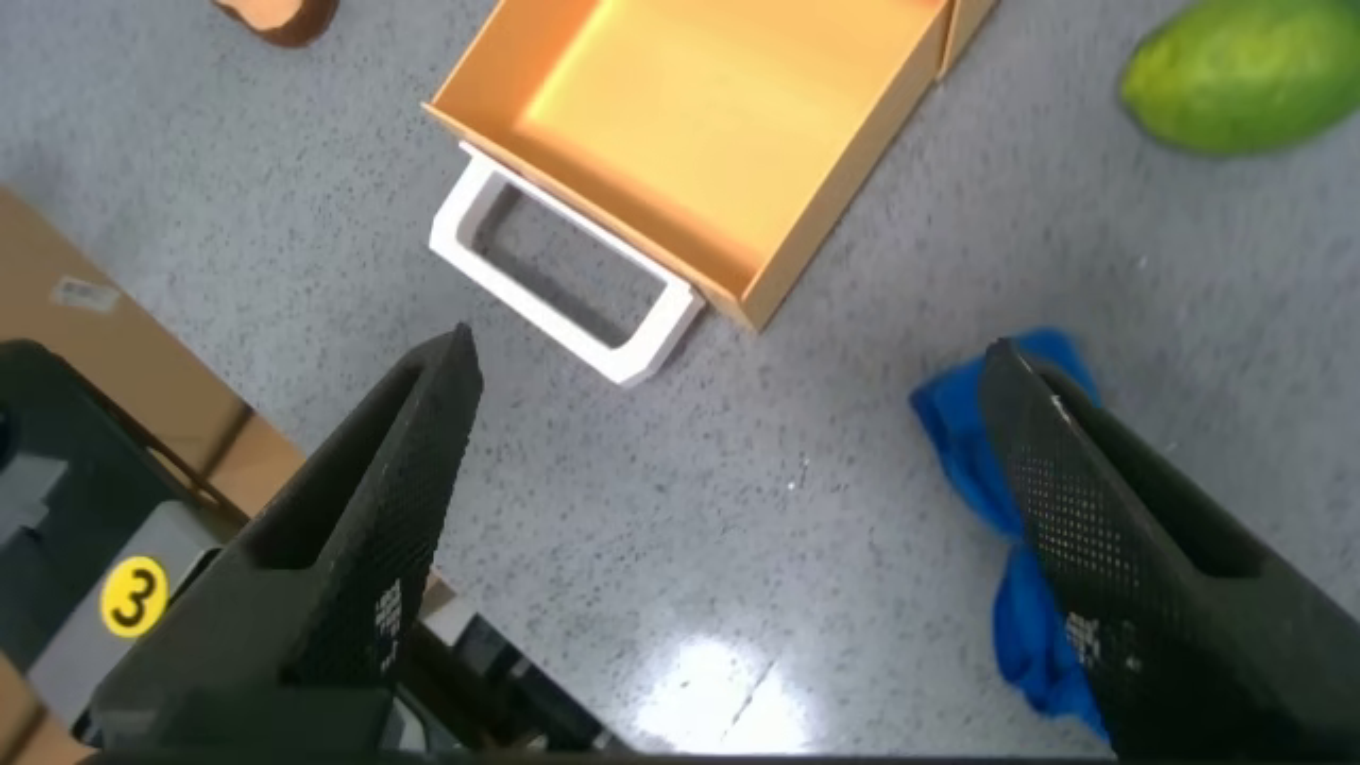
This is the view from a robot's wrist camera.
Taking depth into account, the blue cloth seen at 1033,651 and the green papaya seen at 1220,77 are 23.5 cm apart.
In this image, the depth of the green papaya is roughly 26.6 cm.
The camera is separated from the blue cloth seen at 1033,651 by 26.6 cm.
